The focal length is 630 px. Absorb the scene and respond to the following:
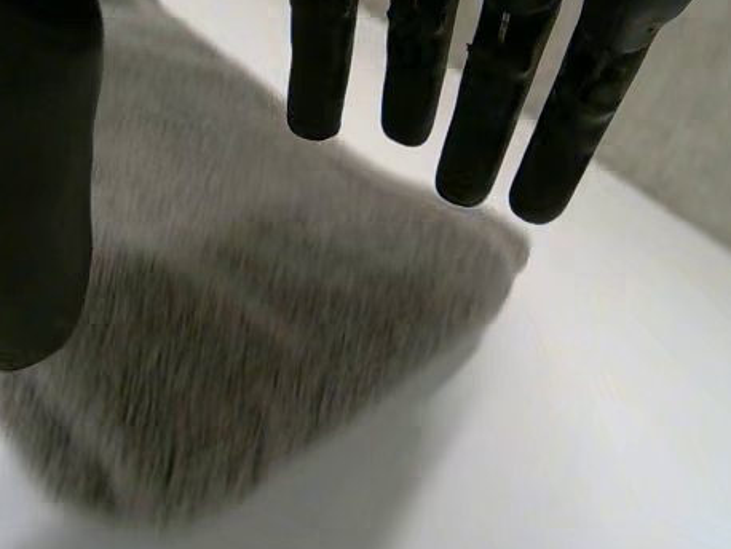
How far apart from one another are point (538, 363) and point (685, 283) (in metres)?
0.21

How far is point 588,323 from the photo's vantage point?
1.419ft

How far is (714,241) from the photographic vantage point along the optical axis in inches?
24.01

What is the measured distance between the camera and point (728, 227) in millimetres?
608

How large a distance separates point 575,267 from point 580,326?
62 mm

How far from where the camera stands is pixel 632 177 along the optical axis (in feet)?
2.07

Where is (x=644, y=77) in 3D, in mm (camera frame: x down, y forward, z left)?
(-180, 601, -254)

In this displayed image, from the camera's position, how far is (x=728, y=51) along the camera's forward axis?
56.7cm

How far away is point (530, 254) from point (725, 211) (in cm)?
26.3

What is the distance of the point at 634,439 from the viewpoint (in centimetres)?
37.6

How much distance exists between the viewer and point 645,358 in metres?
0.43

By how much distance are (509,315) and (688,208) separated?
315 millimetres

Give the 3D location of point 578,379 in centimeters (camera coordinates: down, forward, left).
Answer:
(6.3, 39.0, -12.8)

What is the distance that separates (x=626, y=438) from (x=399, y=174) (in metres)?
0.23

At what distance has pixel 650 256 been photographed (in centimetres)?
53.4

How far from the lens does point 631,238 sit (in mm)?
541

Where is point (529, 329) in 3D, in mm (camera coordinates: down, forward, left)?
(35, 401, -101)

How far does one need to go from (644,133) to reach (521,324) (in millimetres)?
316
